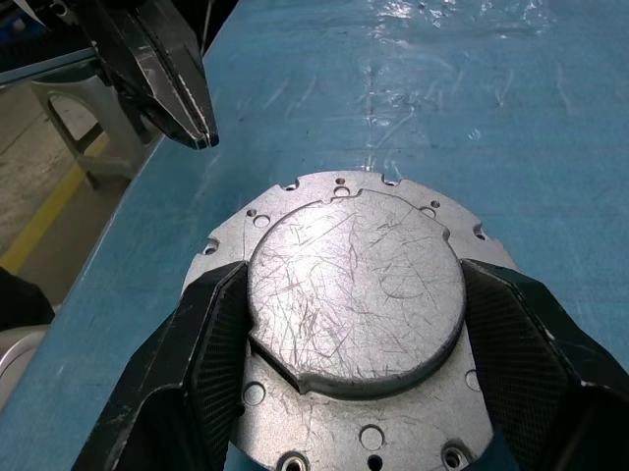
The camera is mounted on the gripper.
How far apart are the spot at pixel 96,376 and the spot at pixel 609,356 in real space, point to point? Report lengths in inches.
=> 6.2 inches.
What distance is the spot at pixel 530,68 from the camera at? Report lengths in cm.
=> 24.6 centimeters.
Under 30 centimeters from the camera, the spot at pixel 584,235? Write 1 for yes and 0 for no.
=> 1
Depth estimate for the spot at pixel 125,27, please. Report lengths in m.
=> 0.123 meters.
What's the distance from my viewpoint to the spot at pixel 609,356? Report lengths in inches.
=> 2.4 inches.
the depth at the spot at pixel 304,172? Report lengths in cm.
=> 21.0 centimeters.
